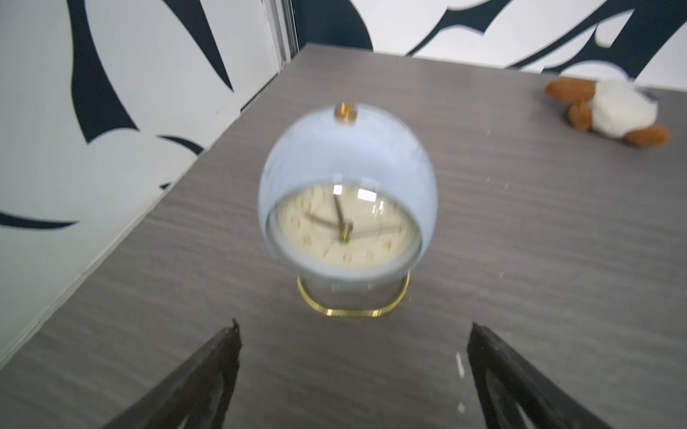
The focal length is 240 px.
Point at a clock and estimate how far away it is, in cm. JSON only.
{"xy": [349, 198], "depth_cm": 9.4}
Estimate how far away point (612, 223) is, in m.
0.187
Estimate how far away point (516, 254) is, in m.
0.173
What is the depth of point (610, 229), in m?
0.184
